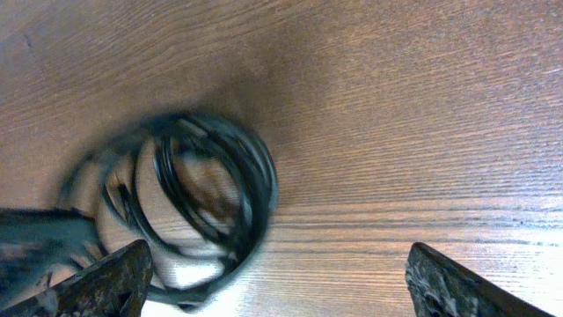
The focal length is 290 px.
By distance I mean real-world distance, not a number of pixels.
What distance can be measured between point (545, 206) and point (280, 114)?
0.16 meters

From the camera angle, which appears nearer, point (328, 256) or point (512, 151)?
point (512, 151)

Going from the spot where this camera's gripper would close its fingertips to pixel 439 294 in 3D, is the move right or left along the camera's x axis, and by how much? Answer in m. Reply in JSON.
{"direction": "right", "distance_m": 0.043}

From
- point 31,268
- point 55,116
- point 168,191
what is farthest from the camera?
point 55,116

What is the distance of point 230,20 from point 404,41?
12.3cm

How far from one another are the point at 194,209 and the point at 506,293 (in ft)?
0.76

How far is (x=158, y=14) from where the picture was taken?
0.24m

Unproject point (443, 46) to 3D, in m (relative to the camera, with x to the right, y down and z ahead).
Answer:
(0.094, -0.063, 0.161)

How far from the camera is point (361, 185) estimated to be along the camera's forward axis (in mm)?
193

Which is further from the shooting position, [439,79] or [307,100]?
[307,100]

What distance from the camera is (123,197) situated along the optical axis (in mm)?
293

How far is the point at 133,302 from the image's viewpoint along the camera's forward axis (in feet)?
0.28

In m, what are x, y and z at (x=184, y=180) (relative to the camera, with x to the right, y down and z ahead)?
(-0.085, 0.020, 0.255)

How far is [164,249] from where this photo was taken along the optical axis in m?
0.28

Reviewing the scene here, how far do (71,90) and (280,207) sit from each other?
0.26m

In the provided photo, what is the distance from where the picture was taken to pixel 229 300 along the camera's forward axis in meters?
0.26

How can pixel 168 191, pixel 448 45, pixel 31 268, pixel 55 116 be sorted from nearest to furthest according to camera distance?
1. pixel 31 268
2. pixel 448 45
3. pixel 168 191
4. pixel 55 116

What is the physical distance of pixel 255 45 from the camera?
0.679 ft

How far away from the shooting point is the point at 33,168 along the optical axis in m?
0.35

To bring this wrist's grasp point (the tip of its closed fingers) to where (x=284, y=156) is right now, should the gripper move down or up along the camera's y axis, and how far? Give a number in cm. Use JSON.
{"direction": "up", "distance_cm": 3.6}

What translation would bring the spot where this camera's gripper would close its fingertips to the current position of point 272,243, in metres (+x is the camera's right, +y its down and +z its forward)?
(-0.005, 0.034, 0.134)

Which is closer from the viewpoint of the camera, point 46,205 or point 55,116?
point 55,116

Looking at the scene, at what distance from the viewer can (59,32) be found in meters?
0.29

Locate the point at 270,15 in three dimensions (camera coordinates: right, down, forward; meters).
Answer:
(-0.006, -0.099, 0.199)

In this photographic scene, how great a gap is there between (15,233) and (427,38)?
233mm

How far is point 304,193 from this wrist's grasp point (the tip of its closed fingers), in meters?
0.12
